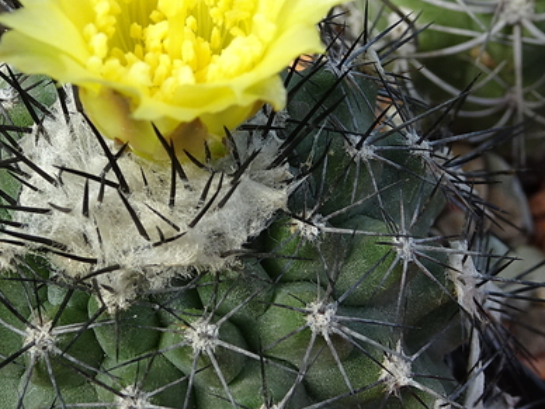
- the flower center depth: 13.8 cm
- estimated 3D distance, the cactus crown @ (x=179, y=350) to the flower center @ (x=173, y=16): 3.5 cm
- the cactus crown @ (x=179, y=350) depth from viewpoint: 14.5 cm
